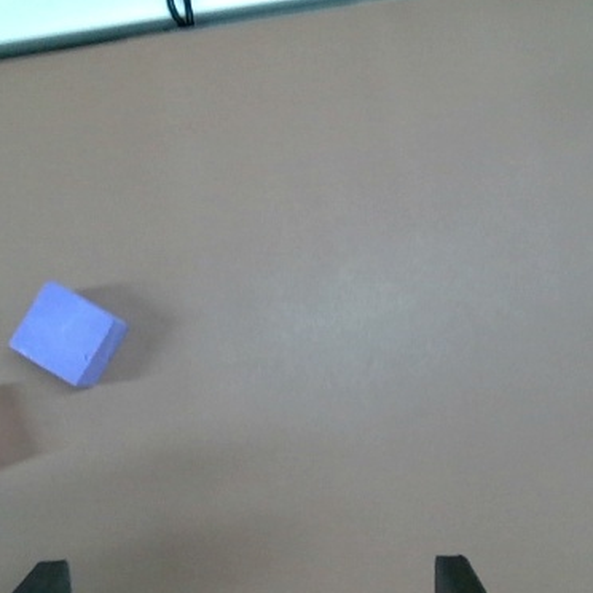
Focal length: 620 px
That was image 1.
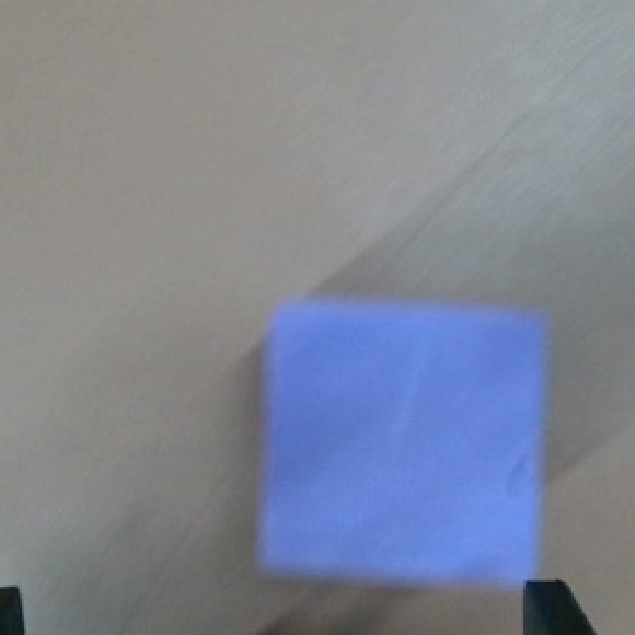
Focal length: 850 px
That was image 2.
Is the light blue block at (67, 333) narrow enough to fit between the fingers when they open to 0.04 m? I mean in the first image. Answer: No.
